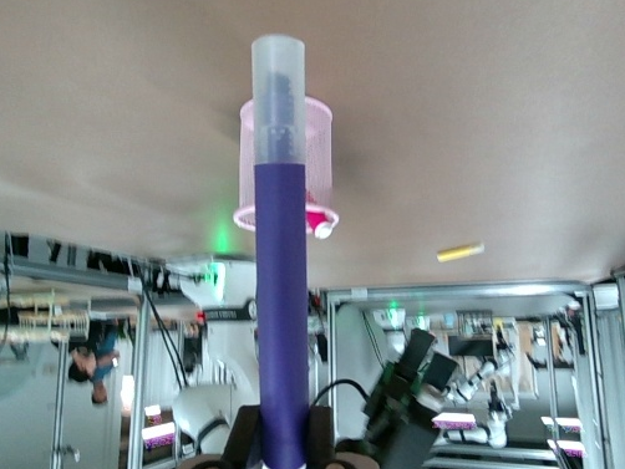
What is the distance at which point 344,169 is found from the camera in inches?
22.06

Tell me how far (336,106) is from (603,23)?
0.20 meters

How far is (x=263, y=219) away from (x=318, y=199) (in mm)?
248

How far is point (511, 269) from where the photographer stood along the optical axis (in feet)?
4.47

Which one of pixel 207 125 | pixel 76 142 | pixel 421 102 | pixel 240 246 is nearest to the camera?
pixel 421 102

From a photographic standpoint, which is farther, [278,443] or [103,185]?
[103,185]

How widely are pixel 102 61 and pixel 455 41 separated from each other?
0.24m

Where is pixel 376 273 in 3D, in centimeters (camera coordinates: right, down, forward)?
(18.6, 11.3, 139.7)

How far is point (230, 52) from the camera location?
336 mm

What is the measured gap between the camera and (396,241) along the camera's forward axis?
3.199ft

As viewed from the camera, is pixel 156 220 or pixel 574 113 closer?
pixel 574 113

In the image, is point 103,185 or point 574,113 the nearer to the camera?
point 574,113

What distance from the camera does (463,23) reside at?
306 mm

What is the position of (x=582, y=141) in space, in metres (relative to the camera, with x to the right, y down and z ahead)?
(0.269, -0.093, 0.481)

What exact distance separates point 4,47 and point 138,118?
0.12 m

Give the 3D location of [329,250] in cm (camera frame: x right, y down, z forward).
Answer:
(3.7, 3.6, 106.5)

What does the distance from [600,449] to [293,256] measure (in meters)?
2.20

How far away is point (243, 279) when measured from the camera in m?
1.12

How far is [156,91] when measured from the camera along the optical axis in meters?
0.39

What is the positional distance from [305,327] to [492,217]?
69.8 centimetres

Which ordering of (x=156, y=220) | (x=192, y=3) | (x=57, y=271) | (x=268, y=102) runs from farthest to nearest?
(x=57, y=271)
(x=156, y=220)
(x=192, y=3)
(x=268, y=102)

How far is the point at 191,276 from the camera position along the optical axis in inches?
45.63

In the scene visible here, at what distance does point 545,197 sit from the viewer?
667mm
